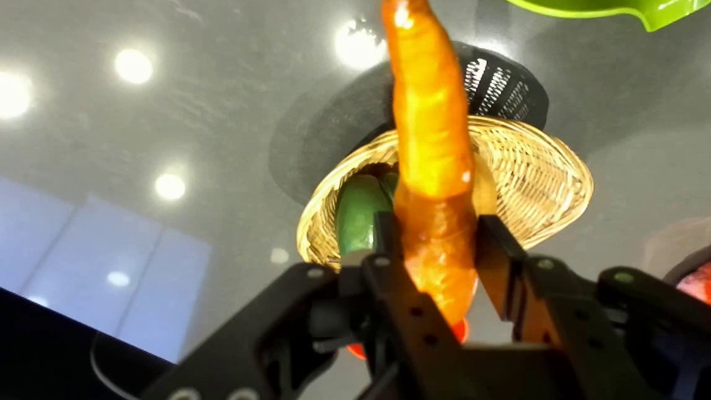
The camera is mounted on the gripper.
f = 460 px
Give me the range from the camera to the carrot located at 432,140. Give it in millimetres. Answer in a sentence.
In this image, the depth of the carrot located at 432,140 is roughly 150 millimetres.
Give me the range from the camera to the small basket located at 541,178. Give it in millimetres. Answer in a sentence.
In this image, the depth of the small basket located at 541,178 is roughly 384 millimetres.
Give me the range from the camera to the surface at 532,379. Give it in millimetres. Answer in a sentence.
In this image, the depth of the surface at 532,379 is roughly 87 millimetres.
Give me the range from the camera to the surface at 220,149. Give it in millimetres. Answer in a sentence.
In this image, the depth of the surface at 220,149 is roughly 411 millimetres.
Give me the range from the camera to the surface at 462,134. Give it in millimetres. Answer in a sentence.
In this image, the depth of the surface at 462,134 is roughly 152 millimetres.
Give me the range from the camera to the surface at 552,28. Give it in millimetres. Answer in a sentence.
In this image, the depth of the surface at 552,28 is roughly 339 millimetres.
